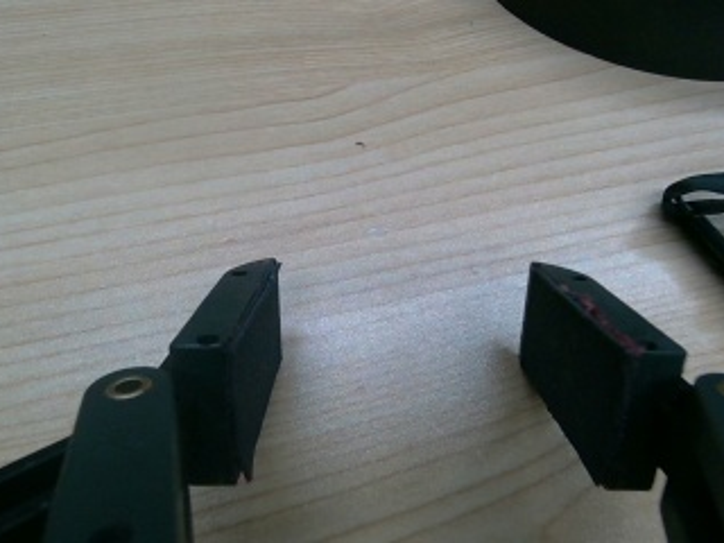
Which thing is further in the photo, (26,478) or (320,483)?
(320,483)

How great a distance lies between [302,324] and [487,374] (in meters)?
0.042

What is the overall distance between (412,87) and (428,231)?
55mm

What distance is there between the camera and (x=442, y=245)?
12.3 cm

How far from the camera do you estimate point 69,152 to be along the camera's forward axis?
136mm

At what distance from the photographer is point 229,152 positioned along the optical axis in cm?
13.7

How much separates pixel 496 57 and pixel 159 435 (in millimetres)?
154

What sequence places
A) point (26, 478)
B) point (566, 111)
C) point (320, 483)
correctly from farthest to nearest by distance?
point (566, 111) → point (320, 483) → point (26, 478)

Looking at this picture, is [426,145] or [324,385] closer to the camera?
[324,385]

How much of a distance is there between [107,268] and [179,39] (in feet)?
0.292

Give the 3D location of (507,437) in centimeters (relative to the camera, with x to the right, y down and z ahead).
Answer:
(3.0, 3.4, 10.0)

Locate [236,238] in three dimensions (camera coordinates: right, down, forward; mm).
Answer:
(-32, -8, 123)

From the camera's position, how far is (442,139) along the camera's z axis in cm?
14.2

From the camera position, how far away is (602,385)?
0.234 feet

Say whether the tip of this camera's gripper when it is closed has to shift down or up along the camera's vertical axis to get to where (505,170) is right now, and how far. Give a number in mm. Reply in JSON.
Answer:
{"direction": "up", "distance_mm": 35}

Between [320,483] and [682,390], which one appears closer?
[682,390]

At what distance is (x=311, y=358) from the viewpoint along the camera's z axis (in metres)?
0.107

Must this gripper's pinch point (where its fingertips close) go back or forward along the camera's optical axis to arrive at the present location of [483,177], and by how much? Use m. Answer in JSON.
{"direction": "forward", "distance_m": 0.021}

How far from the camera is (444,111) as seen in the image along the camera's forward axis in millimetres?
148

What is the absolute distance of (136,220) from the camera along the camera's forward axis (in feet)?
0.410

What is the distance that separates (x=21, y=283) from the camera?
115 mm

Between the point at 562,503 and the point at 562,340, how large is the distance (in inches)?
1.40

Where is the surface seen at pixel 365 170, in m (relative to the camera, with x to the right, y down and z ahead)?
(0.001, -0.028, 0.135)

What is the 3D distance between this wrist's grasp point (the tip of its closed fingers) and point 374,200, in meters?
0.031

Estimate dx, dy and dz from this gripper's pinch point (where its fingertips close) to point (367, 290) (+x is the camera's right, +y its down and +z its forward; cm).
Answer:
(-0.7, -0.3, 0.3)

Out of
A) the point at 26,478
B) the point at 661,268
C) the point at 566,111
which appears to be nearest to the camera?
the point at 26,478

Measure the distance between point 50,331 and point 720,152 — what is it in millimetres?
183
